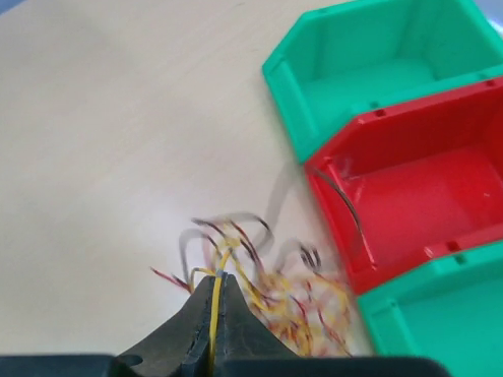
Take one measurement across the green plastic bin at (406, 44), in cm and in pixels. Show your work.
Real size ≈ 18.1 cm
Edge pixels: (276, 99), (479, 13)
Size in the image = √((479 − 276)² + (99 − 13)²) = 220 px
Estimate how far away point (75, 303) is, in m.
0.34
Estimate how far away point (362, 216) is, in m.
0.35
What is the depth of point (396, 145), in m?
0.33
